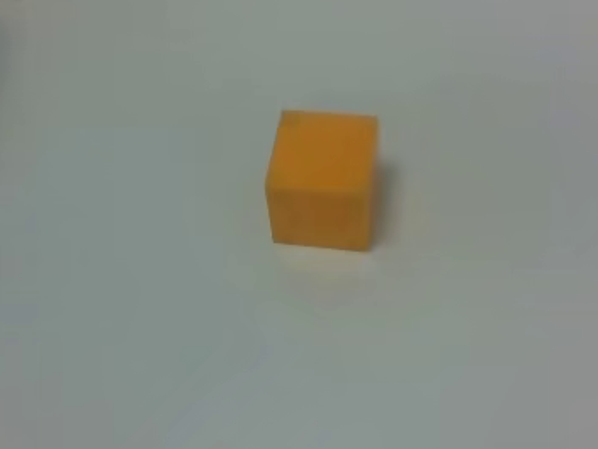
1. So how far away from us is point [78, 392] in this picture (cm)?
Close to 39 cm.
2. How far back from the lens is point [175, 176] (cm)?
It's 45 cm away.
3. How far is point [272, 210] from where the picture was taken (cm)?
41 cm.
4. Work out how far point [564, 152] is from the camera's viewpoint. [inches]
About 18 in from the camera.
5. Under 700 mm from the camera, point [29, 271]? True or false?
True
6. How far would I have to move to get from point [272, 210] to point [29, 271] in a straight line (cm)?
About 11 cm, straight-line.
